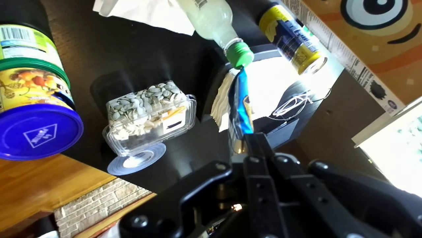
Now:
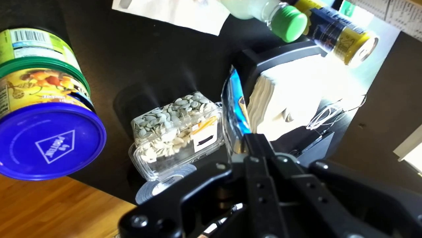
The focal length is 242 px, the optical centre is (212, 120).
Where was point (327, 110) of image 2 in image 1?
[294, 100]
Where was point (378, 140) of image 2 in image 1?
[340, 127]
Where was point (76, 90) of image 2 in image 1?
[59, 89]
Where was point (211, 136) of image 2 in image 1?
[180, 121]
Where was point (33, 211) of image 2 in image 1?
[2, 166]
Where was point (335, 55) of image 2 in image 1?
[292, 65]
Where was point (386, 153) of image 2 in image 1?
[345, 140]
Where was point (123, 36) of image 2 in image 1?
[102, 33]
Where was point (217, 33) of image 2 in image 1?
[190, 34]
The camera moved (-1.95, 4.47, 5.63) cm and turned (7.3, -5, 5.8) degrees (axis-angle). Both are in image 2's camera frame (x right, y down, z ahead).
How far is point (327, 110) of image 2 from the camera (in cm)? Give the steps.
Match in image 1: (294, 100)
Lens distortion: small
Corrected for the turn = (294, 100) rotated by (-7.3, 5, -5.8) degrees = (317, 121)
Disparity in y = 121 - 110 = 11 px
Pixels from centre = 121 - 120 = 1 px
Depth = (focal length * move down - pixels from centre * move ahead) / disparity = (242 * 4.47 - 1 * 5.63) / 11 = (1081.74 - 5.63) / 11 = 1076.11 / 11 = 97.8 cm
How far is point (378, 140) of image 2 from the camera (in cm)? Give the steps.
Match in image 1: (340, 127)
Lens distortion: small
Corrected for the turn = (340, 127) rotated by (-7.3, 5, -5.8) degrees = (371, 144)
Disparity in x = 371 - 378 = -7 px, too small to triangulate
Depth by eye ~ 216.6 cm
